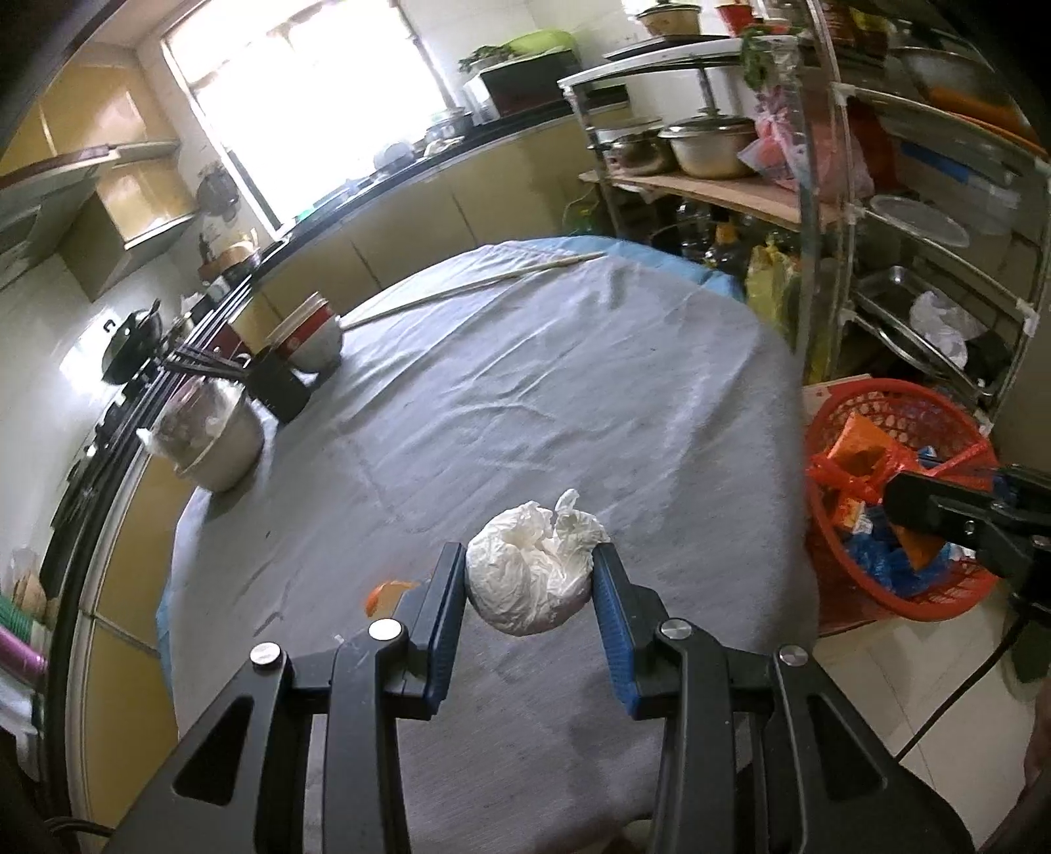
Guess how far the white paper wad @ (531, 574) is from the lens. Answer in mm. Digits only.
110
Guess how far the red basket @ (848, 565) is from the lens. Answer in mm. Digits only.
210
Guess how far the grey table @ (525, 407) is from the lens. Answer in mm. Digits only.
356
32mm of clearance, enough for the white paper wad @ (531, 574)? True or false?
False
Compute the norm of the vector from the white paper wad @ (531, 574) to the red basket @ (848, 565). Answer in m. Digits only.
0.25
